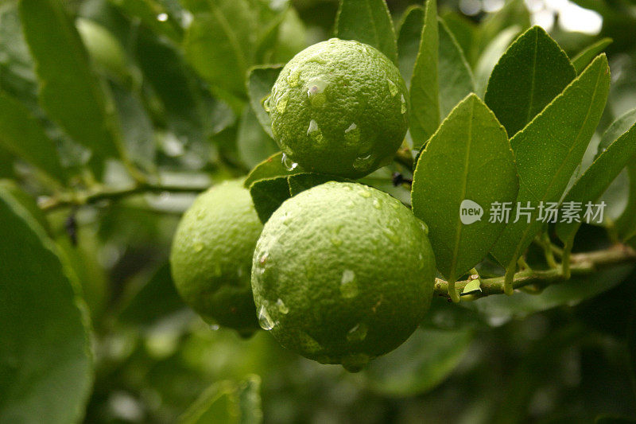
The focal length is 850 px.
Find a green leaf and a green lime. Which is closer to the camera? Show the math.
Green leaf: pixel (552, 152), depth ≈ 24.1 cm
Green lime: pixel (343, 274), depth ≈ 21.4 cm
Depths: 21.4 < 24.1
Closer to the camera: green lime
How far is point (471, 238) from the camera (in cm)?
23.9
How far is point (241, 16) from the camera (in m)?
0.34
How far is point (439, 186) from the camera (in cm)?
23.2
